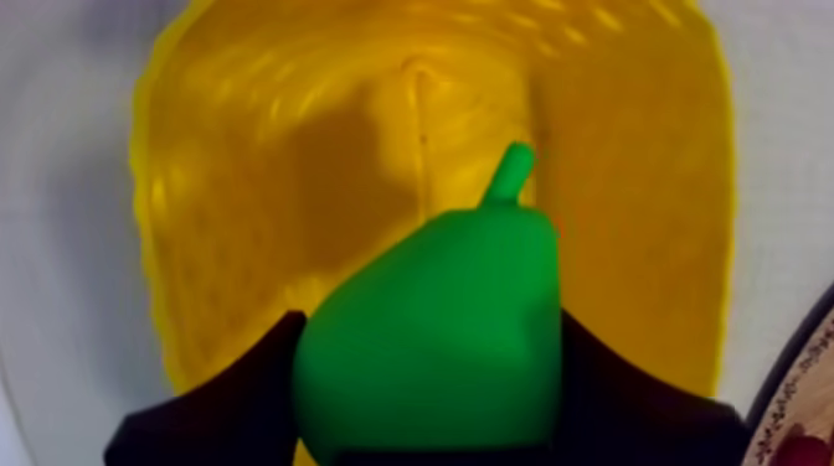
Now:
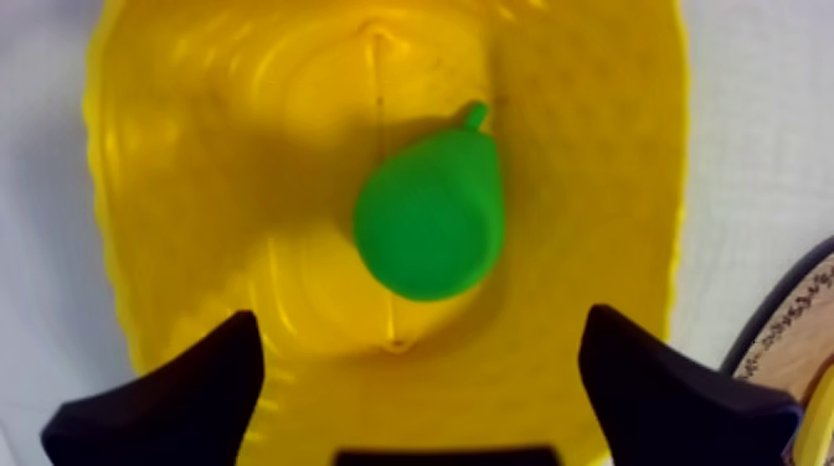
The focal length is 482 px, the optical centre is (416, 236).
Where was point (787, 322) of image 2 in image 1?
[823, 342]
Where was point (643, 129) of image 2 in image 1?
[689, 164]
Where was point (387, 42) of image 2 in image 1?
[430, 80]
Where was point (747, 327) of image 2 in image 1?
[784, 349]
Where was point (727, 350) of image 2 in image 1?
[765, 372]
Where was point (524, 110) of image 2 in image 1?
[566, 145]
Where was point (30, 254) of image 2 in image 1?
[67, 290]
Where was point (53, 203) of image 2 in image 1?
[91, 240]
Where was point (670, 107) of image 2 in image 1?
[716, 142]
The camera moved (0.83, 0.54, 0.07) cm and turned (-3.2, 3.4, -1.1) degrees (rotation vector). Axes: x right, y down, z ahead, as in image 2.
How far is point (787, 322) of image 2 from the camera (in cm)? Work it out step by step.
Match in image 1: (823, 342)
Lens distortion: too large to triangulate
Depth: about 28.6 cm
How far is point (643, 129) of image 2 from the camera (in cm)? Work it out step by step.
Match in image 1: (689, 164)
Lens distortion: too large to triangulate
Depth: about 15.0 cm
